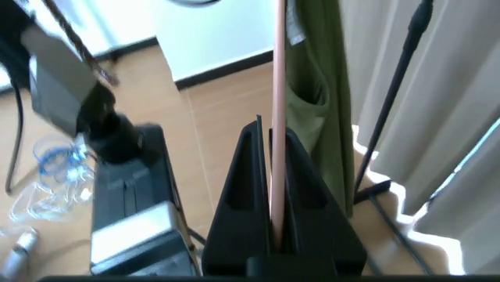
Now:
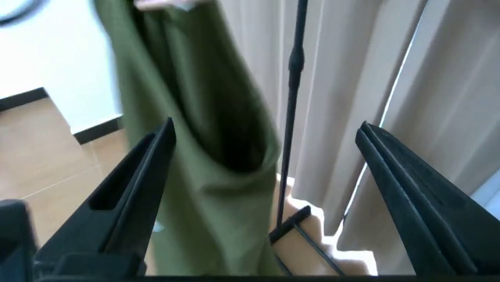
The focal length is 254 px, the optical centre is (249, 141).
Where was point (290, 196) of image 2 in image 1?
[369, 168]
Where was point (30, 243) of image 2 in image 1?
[166, 155]
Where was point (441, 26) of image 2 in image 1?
out of view
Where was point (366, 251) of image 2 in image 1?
[450, 239]
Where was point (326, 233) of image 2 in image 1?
[404, 212]
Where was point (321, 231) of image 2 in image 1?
[398, 209]
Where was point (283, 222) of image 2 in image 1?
[358, 191]
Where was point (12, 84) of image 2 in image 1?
[131, 34]
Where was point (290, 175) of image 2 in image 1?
[376, 149]
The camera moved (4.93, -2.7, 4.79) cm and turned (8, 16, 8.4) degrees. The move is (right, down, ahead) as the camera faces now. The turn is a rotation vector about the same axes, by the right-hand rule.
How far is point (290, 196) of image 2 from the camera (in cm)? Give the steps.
In image 1: (369, 168)
Lens distortion: small
Without the rotation = (369, 168) rotated by (-8, -16, -8.4) degrees = (297, 189)
Shift in x = 297 − 290 = 7 px, too small to triangulate
Depth ≈ 123.5 cm
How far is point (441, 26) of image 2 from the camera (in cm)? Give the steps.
In image 1: out of view, so can't triangulate
Depth ≈ 44.7 cm
